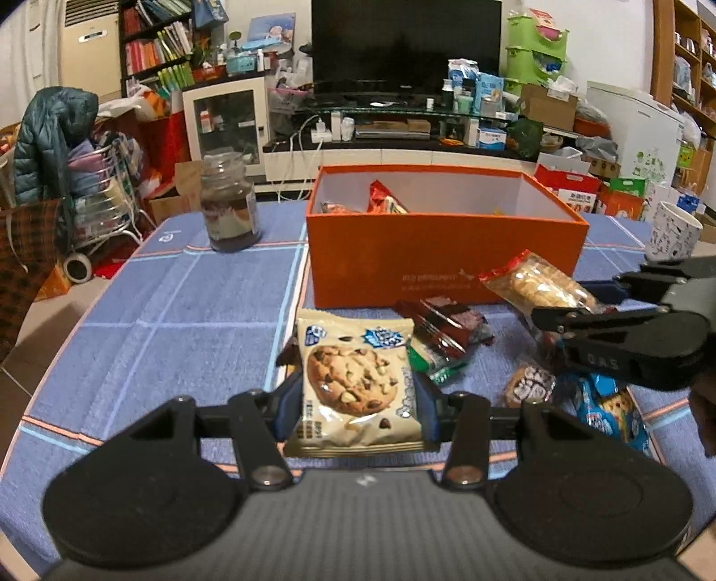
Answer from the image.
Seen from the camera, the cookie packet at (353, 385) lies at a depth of 6 inches.
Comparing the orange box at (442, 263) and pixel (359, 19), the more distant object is pixel (359, 19).
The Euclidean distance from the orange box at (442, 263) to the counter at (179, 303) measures 12 inches.
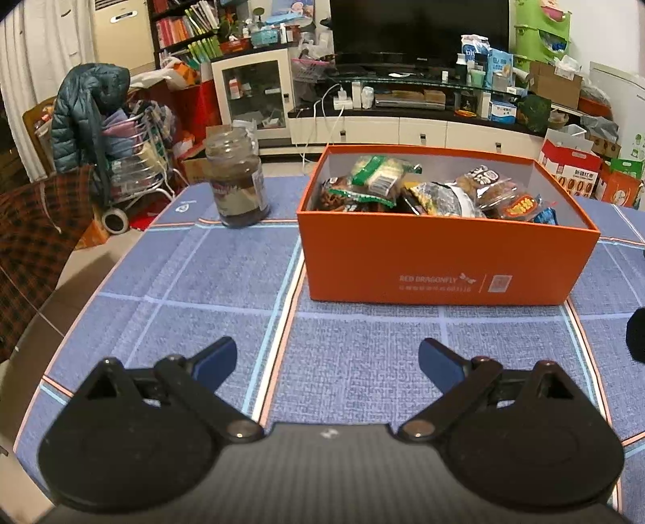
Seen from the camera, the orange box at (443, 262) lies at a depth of 10 inches.
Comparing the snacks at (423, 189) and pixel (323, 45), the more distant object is pixel (323, 45).
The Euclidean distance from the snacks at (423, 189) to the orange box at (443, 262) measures 3 inches.
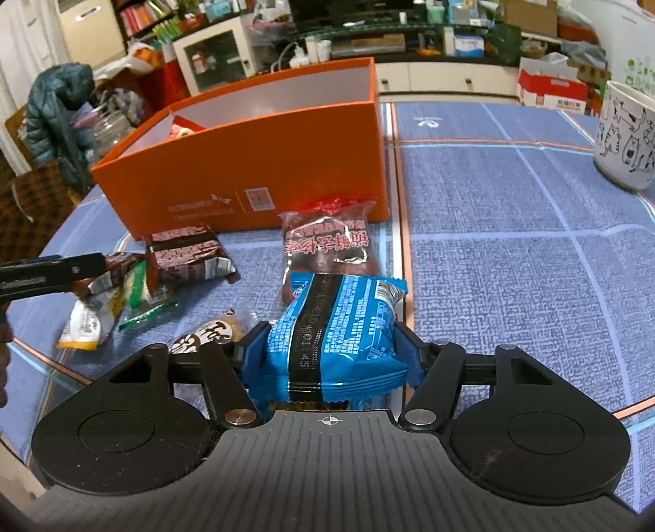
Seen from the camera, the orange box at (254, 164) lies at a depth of 9 inches.
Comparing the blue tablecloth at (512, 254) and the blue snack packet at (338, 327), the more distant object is the blue tablecloth.
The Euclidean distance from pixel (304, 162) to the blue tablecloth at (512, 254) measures 7 inches.
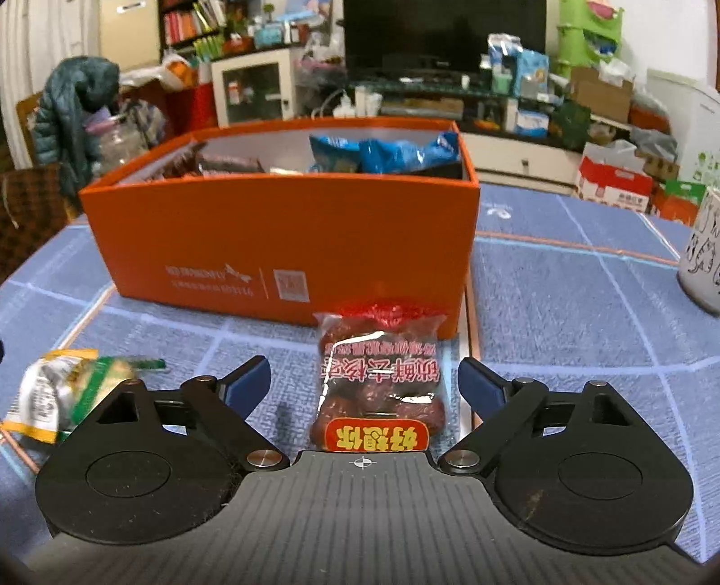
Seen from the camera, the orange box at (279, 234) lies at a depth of 7 inches.
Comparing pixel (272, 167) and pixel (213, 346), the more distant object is pixel (272, 167).
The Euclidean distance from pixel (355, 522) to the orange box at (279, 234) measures 6 inches.
